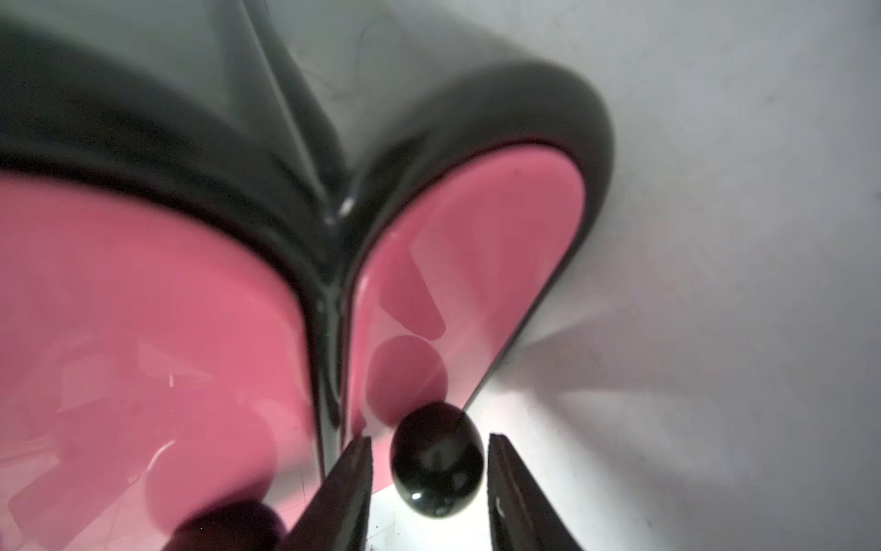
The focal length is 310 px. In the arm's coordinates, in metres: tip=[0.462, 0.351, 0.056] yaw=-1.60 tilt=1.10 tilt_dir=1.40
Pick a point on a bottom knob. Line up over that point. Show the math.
Bottom knob: at (436, 470)
Where the gripper would land: (432, 452)
Offset right in the picture ≈ 0.008 m
Offset up in the picture ≈ 0.002 m
Picture right, in the arm's axes = (cos(yaw), sin(yaw)) = (cos(-1.60), sin(-1.60)) = (-0.029, -1.000)
Picture up, in the arm's axes = (-sin(yaw), cos(yaw)) = (1.000, -0.029)
Move = offset right × picture right + offset up × picture up = 0.008 × (-0.029, -1.000) + 0.002 × (1.000, -0.029) = (0.002, -0.008) m
New position = tip + move = (0.462, 0.351) + (0.002, -0.008) = (0.464, 0.343) m
Distance to move = √(0.002² + (-0.008)²) = 0.008 m
Lined up to begin with (within 0.02 m)? 0.008 < 0.02, so yes
